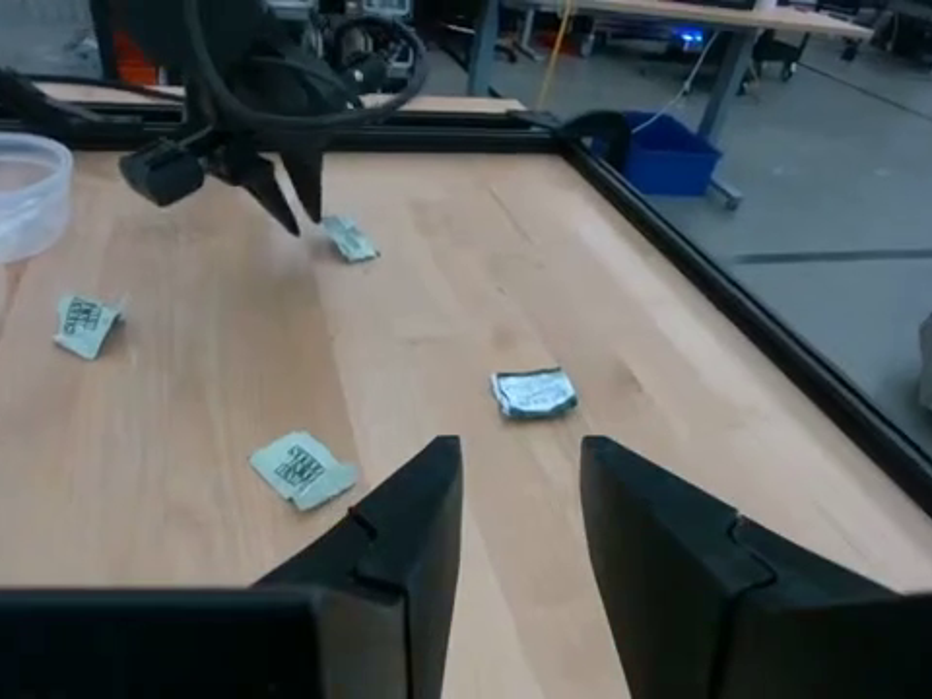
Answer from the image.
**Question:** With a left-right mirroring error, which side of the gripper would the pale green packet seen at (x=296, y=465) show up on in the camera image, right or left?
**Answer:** Right

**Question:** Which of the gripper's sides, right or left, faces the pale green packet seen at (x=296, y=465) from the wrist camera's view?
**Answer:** Left

